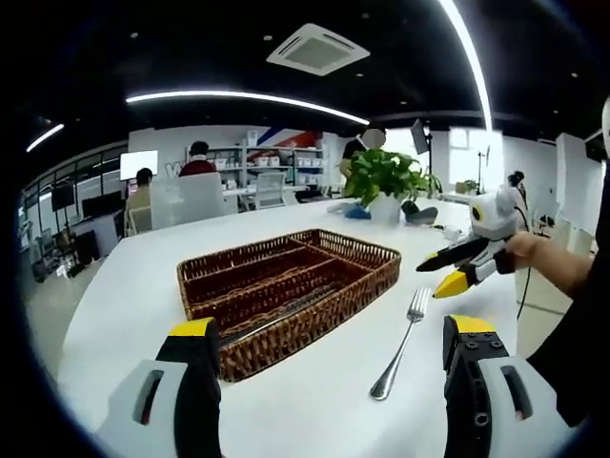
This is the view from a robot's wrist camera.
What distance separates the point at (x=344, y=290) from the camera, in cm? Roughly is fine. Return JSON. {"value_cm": 24}
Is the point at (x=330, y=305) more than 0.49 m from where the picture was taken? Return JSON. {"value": false}
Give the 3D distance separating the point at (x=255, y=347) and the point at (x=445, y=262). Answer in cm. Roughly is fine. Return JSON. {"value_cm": 30}
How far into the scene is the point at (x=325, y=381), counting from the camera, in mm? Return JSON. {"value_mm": 163}
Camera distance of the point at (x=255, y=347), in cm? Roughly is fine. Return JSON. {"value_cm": 16}
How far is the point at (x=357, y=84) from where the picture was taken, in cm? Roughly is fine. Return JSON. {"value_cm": 274}
